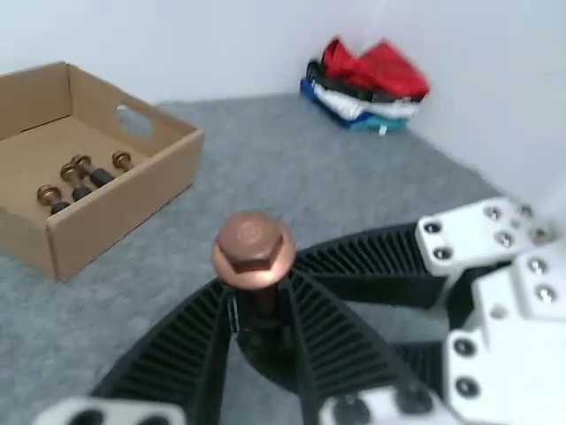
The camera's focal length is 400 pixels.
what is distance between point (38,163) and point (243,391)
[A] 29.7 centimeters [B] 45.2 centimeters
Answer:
A
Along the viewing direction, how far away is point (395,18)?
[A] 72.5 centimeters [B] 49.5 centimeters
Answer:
A
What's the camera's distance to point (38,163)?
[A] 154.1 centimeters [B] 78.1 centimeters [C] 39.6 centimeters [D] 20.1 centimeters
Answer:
C
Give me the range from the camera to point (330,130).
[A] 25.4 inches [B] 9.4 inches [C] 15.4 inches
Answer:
A
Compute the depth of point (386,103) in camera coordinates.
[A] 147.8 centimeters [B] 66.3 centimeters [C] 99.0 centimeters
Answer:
B
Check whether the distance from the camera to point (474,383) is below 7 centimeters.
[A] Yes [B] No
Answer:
B
